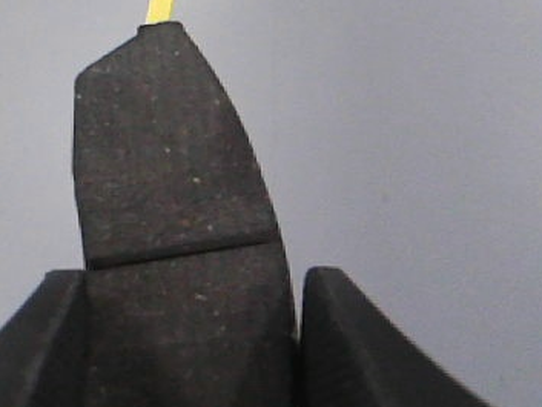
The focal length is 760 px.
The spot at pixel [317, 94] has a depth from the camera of 1.483 m.
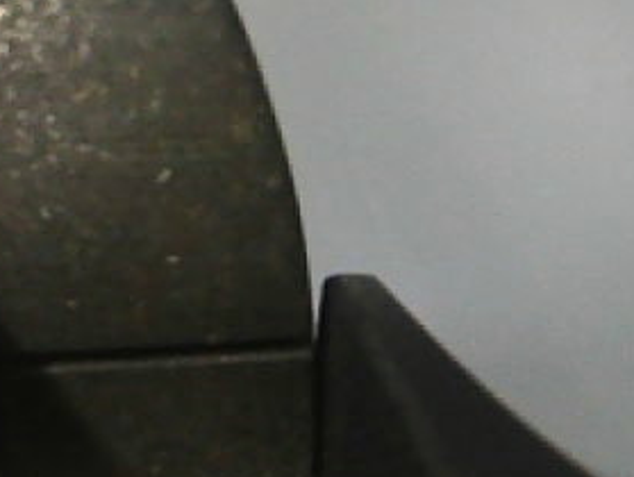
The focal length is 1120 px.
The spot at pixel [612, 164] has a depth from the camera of 1.166 m.
